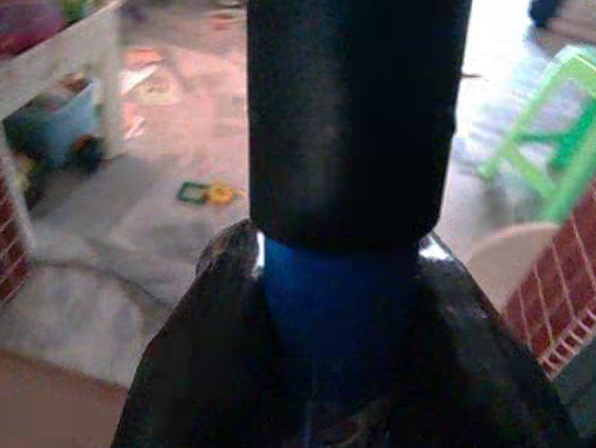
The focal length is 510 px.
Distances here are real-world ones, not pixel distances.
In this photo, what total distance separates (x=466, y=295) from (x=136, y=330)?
981 millimetres

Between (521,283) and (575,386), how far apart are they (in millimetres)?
161

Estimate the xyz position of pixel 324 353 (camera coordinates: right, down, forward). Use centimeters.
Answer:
(0.3, 1.7, 6.6)

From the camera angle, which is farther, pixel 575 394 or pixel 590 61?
pixel 590 61

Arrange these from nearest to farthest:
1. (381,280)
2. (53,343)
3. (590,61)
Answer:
1. (381,280)
2. (53,343)
3. (590,61)

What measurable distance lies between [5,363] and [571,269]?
2.972ft

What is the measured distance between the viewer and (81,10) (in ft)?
3.452

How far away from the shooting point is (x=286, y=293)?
63mm

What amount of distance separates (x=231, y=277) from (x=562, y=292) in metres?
0.692

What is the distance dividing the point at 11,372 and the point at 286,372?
38.31 inches

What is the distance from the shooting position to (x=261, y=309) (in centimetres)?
6.4

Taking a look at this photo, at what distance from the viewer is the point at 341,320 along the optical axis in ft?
0.209

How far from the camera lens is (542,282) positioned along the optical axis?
2.357 ft

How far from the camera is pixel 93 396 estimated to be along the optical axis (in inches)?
34.04

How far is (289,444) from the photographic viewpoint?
0.250 ft

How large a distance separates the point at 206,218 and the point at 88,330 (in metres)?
0.388

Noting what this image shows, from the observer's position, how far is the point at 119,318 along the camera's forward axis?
0.985 meters

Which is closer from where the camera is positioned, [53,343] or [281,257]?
[281,257]

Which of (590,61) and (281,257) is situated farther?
(590,61)

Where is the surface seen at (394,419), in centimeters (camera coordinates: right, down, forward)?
(1.4, 2.8, 7.4)

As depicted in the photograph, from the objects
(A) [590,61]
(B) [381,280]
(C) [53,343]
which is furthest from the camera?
(A) [590,61]

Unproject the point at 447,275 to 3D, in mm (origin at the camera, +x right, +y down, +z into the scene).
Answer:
(21, 7, 72)

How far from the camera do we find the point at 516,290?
2.570 feet
